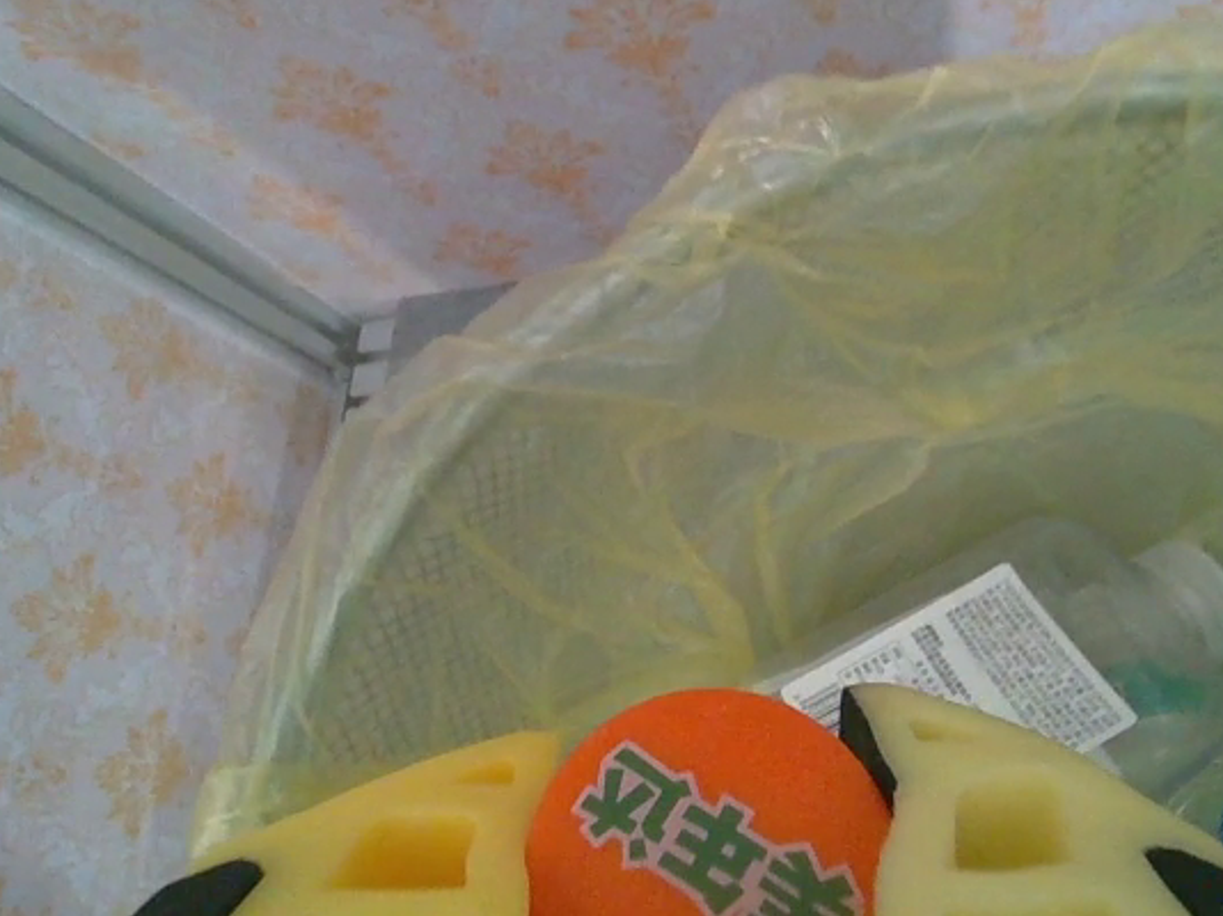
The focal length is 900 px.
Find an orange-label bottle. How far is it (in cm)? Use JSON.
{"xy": [711, 848], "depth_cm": 7.0}
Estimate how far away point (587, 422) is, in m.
0.164
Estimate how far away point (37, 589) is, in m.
0.411
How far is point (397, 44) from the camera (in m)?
0.355
